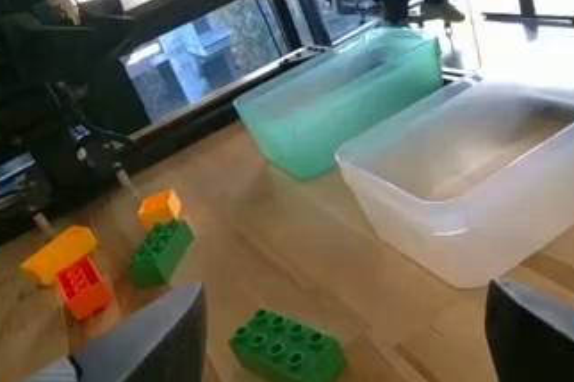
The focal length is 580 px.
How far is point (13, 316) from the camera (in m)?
0.511
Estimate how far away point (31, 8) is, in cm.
53.3
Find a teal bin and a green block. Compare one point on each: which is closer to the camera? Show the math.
Teal bin: pixel (325, 102), depth ≈ 51.0 cm
Green block: pixel (284, 352), depth ≈ 31.2 cm
Depths: 31.2 < 51.0
Closer to the camera: green block
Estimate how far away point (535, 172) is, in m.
0.308
